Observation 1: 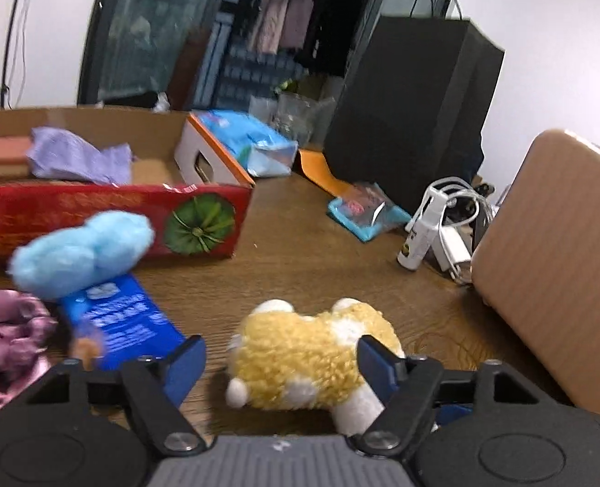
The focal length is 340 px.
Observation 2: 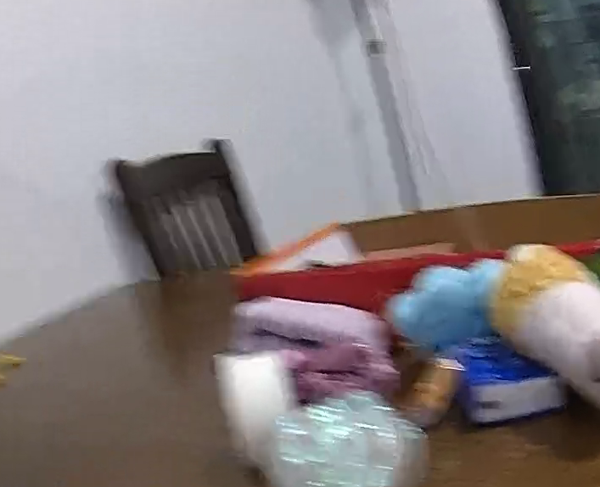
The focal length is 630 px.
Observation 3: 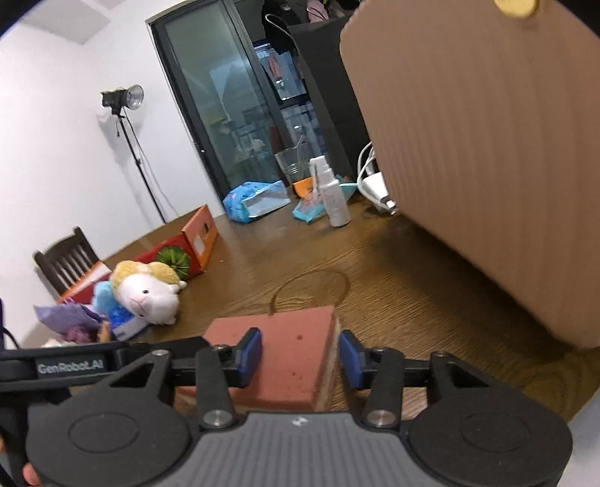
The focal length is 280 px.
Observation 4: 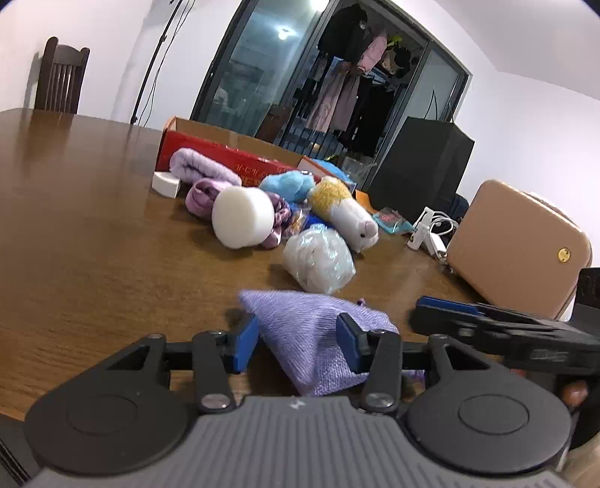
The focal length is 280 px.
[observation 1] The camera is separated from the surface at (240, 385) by 159 millimetres.
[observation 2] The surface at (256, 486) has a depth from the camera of 305 millimetres.
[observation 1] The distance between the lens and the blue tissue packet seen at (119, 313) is 167 millimetres.
